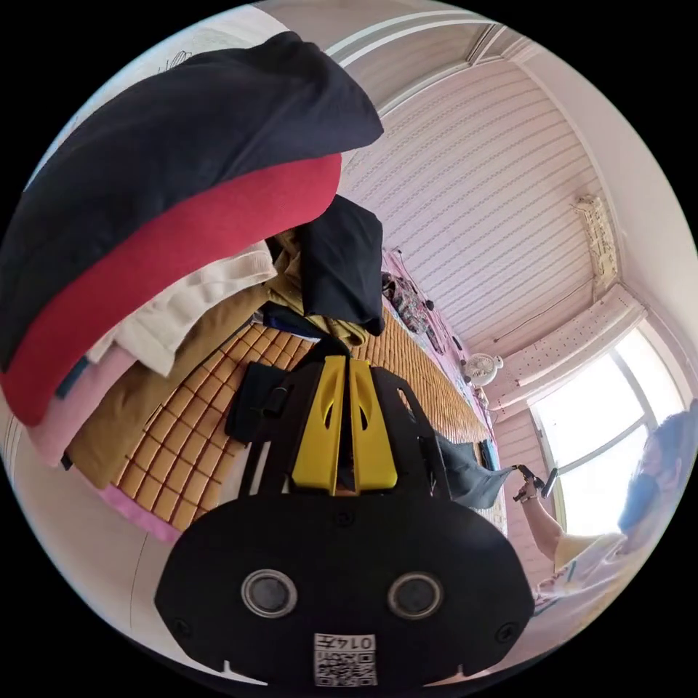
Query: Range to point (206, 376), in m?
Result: approximately 0.264 meters
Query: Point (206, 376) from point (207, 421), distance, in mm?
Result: approximately 69 millimeters
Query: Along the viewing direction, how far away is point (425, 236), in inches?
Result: approximately 67.4 inches
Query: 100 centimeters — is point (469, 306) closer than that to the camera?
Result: no
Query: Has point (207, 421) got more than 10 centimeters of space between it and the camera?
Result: yes
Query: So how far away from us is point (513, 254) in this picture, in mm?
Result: approximately 1566 millimeters
